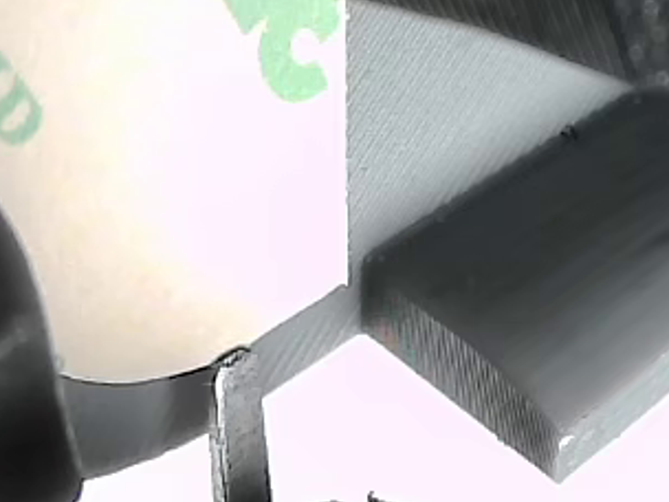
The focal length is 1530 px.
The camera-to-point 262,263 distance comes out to 10.8 centimetres.
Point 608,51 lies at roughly 6.3 centimetres from the camera.
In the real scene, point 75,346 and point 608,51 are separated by 4.7 centimetres, point to point.
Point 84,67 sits 8.5 centimetres from the camera.
